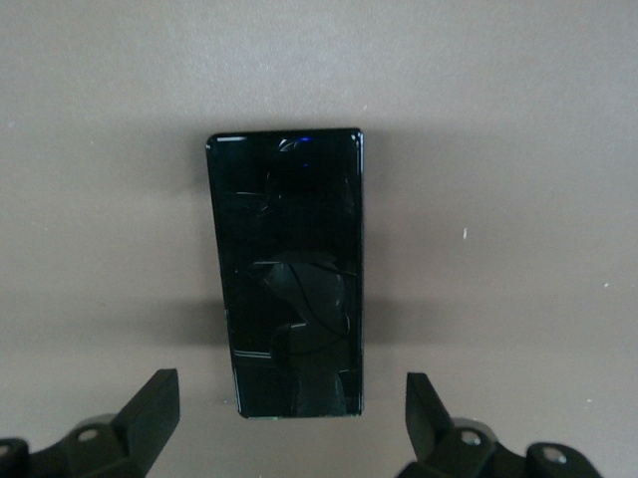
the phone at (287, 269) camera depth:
18.5 cm
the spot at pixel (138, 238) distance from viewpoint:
19.5 cm
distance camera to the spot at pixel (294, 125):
18.0 cm
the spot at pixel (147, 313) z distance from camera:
20.8 cm
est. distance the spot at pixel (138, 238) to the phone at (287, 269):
7.9 cm
